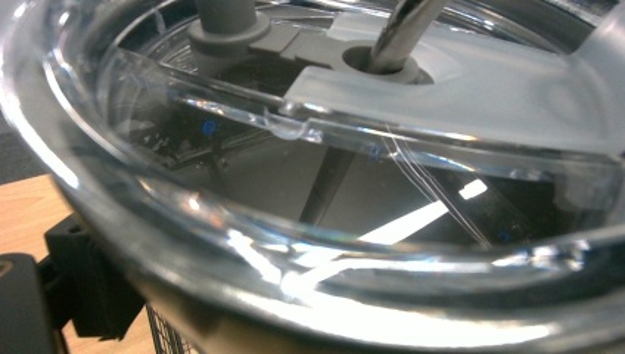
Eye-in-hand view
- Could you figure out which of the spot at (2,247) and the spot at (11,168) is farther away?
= spot at (11,168)
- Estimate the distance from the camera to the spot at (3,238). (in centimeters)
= 31.7
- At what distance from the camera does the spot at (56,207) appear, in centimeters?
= 34.9
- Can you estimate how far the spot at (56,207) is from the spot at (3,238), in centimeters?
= 5.0
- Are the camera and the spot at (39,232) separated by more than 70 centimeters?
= no
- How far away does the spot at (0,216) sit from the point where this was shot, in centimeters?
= 33.5
